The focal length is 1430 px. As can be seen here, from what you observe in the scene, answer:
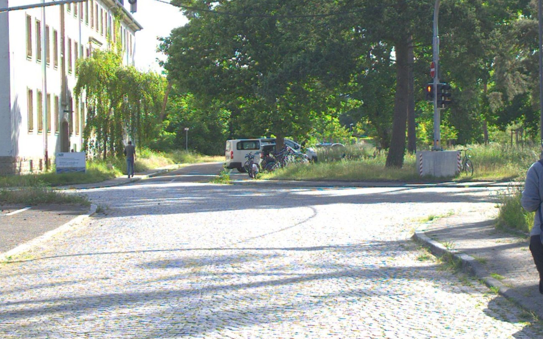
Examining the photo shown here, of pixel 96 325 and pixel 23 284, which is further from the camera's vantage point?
pixel 23 284

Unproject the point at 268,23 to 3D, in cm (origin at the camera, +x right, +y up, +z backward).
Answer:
(-12, 693, -6794)

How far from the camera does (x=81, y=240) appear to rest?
23513 millimetres

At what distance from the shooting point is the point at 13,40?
61993 mm

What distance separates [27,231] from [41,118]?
137ft

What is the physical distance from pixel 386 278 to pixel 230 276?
178 cm

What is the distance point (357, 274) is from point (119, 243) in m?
6.32

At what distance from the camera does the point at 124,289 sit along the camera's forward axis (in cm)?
1493

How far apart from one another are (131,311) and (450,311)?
9.49 ft

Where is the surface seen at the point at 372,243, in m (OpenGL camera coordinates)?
(1.55, -1.12, -21.97)

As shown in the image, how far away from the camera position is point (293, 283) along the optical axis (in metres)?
15.4

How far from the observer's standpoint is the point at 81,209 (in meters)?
32.0

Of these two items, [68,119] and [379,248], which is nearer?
[379,248]

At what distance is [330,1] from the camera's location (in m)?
56.5

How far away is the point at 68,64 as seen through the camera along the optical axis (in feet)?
248

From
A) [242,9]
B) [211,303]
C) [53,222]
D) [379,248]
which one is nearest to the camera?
[211,303]

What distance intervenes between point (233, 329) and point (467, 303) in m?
3.22

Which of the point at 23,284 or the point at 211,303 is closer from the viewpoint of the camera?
the point at 211,303

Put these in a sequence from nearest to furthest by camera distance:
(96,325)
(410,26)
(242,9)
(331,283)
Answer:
(96,325) < (331,283) < (410,26) < (242,9)

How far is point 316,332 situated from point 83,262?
25.4 ft

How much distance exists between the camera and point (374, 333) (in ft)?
36.9

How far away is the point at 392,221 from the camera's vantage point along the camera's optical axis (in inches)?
1066

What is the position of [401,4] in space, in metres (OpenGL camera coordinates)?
(5.11, 6.46, -56.23)
